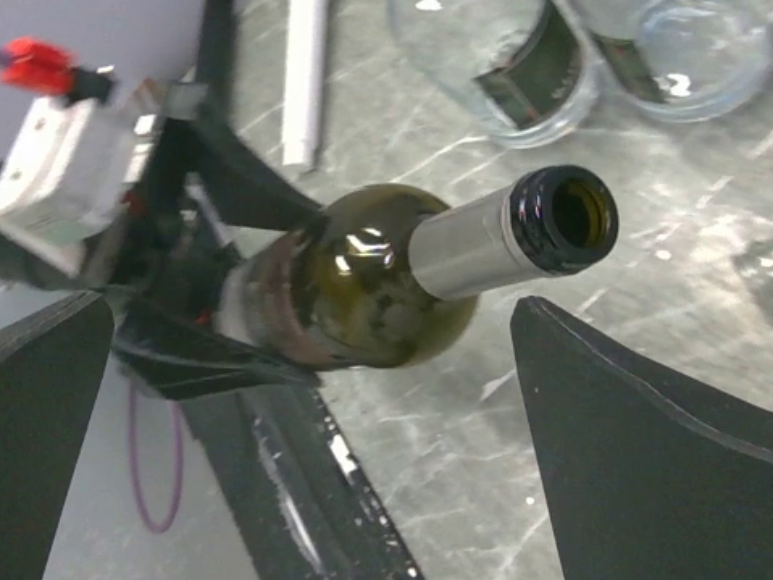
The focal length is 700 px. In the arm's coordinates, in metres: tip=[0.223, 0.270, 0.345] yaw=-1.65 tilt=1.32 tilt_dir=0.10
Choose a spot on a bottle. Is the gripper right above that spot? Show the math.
Bottle: pixel (357, 293)
Where the gripper would land: (672, 433)
Offset right in the picture ≈ -0.045 m
Offset up in the picture ≈ 0.031 m
Picture right, in the arm's axes = (cos(yaw), sin(yaw)) = (cos(-1.65), sin(-1.65)) = (-0.079, -0.997)
Picture up, in the arm's axes = (-sin(yaw), cos(yaw)) = (0.997, -0.079)
Move = offset right × picture right + offset up × picture up = -0.045 × (-0.079, -0.997) + 0.031 × (0.997, -0.079) = (0.034, 0.042) m
Target = tip + move = (0.223, 0.270) + (0.034, 0.042) = (0.257, 0.312) m
Length of the move = √(0.034² + 0.042²) = 0.054 m
Lined up (within 0.02 m)? 0.054 ≥ 0.02, so no
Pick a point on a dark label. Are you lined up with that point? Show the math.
Dark label: pixel (528, 84)
Where the gripper would land: (672, 433)
Offset right in the picture ≈ -0.031 m
Offset up in the picture ≈ 0.205 m
Picture right, in the arm's axes = (cos(yaw), sin(yaw)) = (cos(-1.65), sin(-1.65)) = (-0.079, -0.997)
Picture up, in the arm's axes = (-sin(yaw), cos(yaw)) = (0.997, -0.079)
Move = offset right × picture right + offset up × picture up = -0.031 × (-0.079, -0.997) + 0.205 × (0.997, -0.079) = (0.207, 0.015) m
Target = tip + move = (0.223, 0.270) + (0.207, 0.015) = (0.430, 0.285) m
Length of the move = √(0.207² + 0.015²) = 0.208 m
Lined up (within 0.02 m)? 0.208 ≥ 0.02, so no
